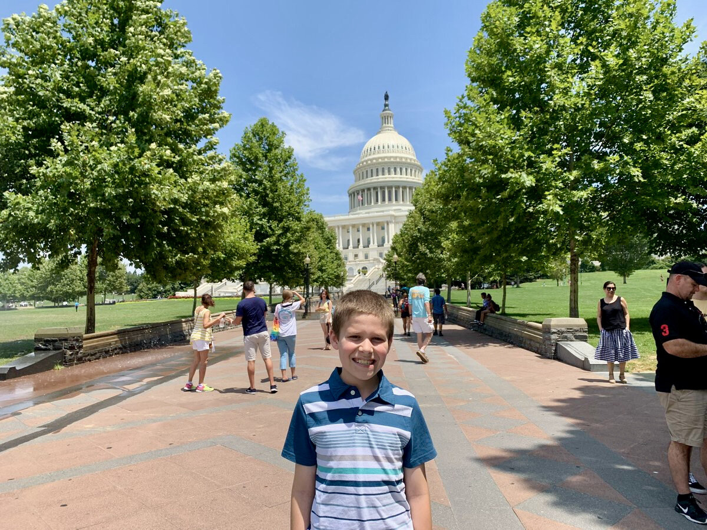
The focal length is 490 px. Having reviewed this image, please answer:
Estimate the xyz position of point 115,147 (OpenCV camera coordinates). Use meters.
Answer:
(-5.83, -2.87, 11.90)

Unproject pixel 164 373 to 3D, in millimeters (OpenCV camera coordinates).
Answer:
(-4147, 2380, 10656)

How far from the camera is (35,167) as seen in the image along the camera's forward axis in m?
11.9

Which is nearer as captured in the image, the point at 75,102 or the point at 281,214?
the point at 75,102

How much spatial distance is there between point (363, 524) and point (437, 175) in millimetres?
17882

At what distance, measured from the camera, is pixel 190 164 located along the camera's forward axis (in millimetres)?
14805

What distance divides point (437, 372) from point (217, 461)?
6305 mm

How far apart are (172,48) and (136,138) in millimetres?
4866

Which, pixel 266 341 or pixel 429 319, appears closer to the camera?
pixel 266 341

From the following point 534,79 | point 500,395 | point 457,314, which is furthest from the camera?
point 457,314

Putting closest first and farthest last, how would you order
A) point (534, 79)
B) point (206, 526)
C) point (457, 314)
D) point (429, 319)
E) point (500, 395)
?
1. point (206, 526)
2. point (500, 395)
3. point (429, 319)
4. point (534, 79)
5. point (457, 314)

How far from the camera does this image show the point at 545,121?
15500 mm

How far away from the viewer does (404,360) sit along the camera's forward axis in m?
12.3

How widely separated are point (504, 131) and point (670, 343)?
1237 cm

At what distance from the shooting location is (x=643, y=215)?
60.2 feet

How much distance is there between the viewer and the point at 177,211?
1445cm

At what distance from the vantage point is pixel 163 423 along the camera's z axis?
638 centimetres

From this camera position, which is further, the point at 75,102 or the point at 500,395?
the point at 75,102

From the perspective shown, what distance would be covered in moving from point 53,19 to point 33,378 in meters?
10.1

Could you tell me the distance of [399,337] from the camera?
18500 mm

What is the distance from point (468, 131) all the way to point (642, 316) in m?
13.2

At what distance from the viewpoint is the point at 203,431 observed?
5969 millimetres

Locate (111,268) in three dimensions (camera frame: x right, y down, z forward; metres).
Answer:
(-7.33, 0.10, 14.74)
